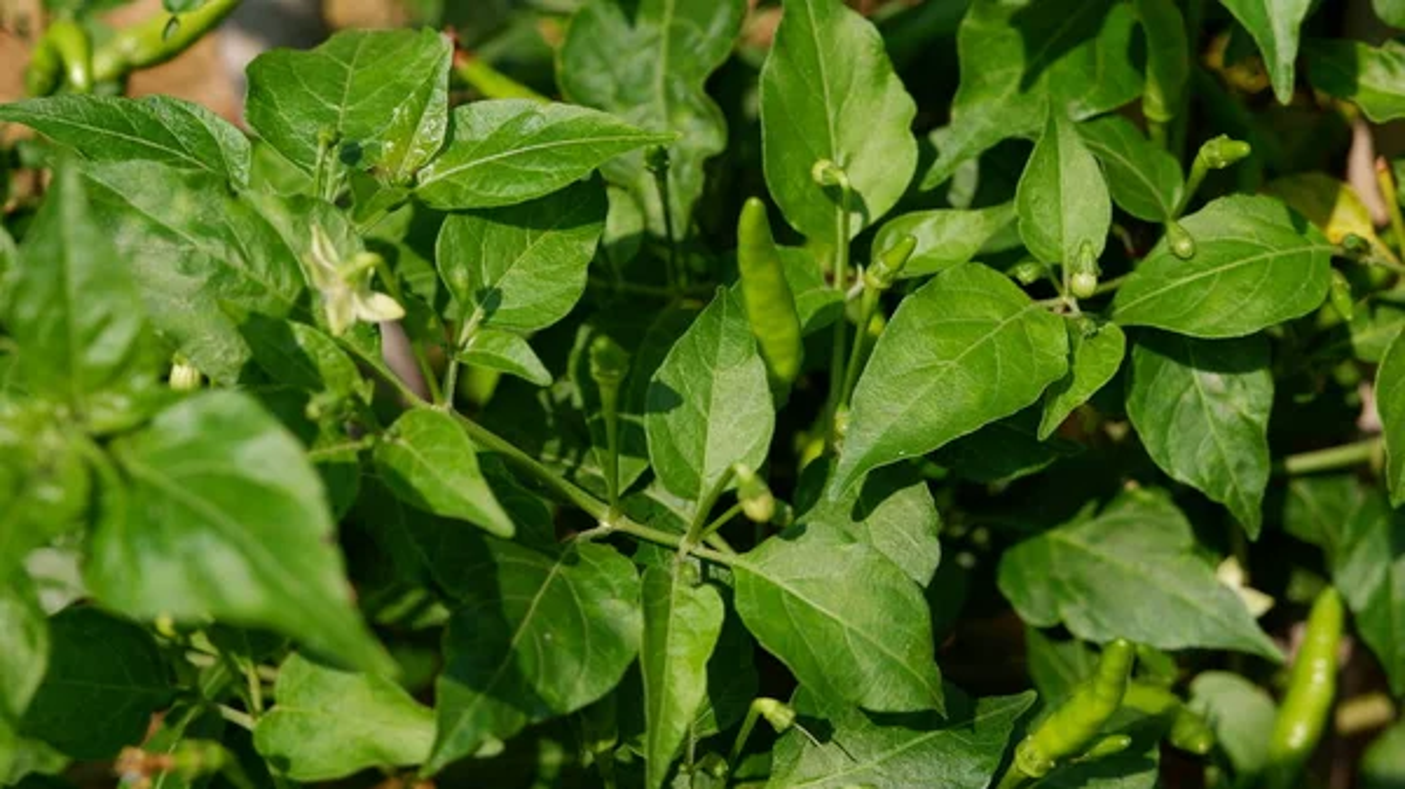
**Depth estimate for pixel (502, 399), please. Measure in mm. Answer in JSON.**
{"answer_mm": 599}

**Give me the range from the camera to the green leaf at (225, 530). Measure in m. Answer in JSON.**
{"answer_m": 0.387}

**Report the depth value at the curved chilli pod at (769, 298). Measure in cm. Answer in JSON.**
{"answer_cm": 50.9}

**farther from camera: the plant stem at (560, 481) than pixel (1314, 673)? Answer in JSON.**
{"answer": false}

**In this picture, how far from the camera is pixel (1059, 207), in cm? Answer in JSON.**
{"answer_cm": 52.8}

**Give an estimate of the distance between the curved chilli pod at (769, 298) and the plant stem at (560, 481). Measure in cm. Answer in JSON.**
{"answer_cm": 6.2}

